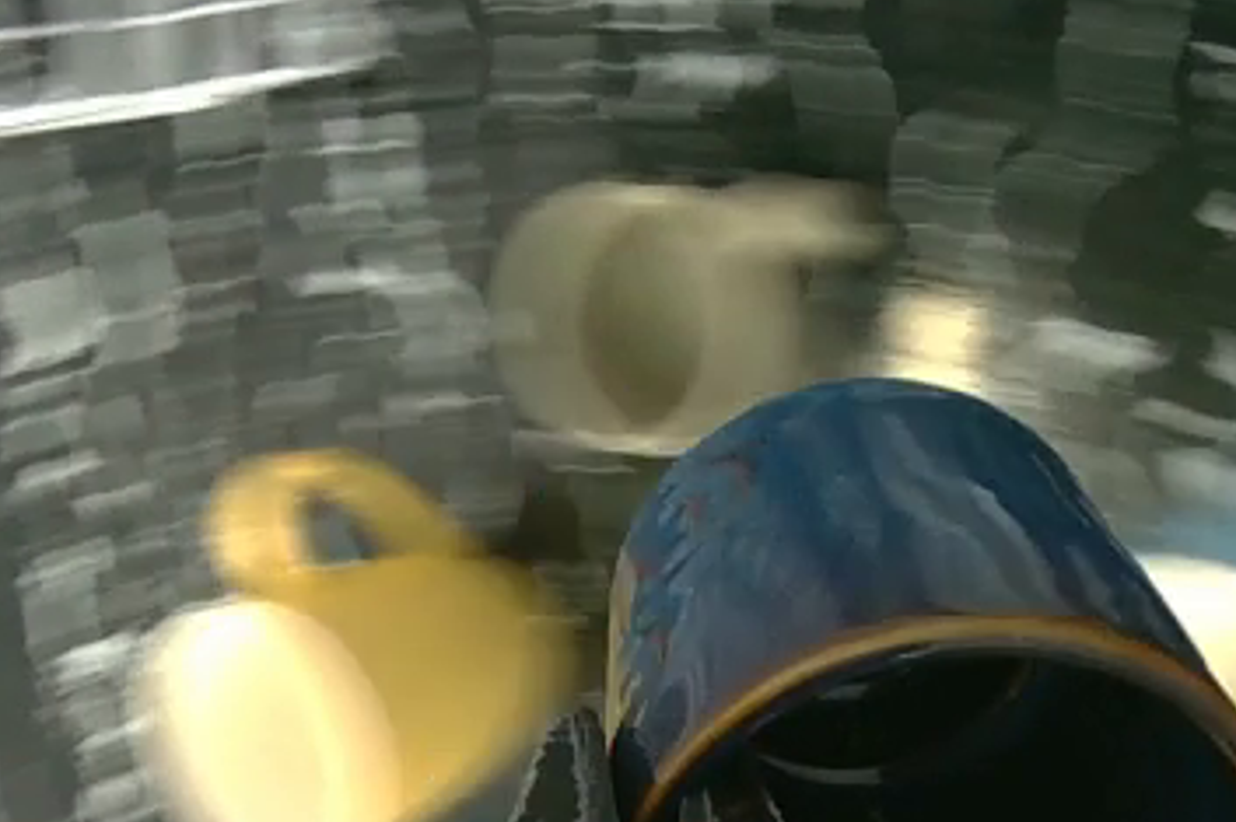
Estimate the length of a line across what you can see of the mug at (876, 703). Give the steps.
Actual size ≈ 5.4 cm
Edge pixels: (608, 729), (1208, 673)
Size in pixels = √((1208 − 608)² + (729 − 673)²) = 603 px
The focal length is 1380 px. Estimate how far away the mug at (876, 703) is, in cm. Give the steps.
Depth = focal length × actual size ÷ size in pixels = 1380 × 5.4 ÷ 603 = 12.4 cm
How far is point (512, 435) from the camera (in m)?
0.43
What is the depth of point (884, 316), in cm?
36.0
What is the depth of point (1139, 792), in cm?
14.9
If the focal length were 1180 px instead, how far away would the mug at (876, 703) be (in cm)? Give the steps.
Depth = focal length × actual size ÷ size in pixels = 1180 × 5.4 ÷ 603 = 10.6 cm
